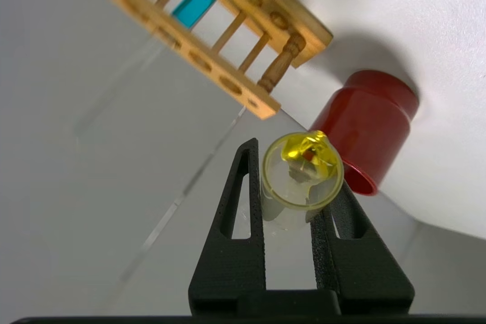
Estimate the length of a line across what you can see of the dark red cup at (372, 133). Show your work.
Actual size ≈ 7.4 cm
Opposite edges: (324, 107), (400, 148)
Size in pixels = √((400 − 324)² + (148 − 107)²) = 86 px
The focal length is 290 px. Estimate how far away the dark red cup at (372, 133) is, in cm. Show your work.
Distance from the camera = focal length × actual size ÷ size in pixels = 290 × 7.4 ÷ 86 = 25.0 cm
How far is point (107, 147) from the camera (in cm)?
40.0
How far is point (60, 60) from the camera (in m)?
0.378
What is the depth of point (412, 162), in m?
0.366
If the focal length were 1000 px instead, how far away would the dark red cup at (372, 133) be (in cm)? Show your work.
Distance from the camera = focal length × actual size ÷ size in pixels = 1000 × 7.4 ÷ 86 = 86.0 cm
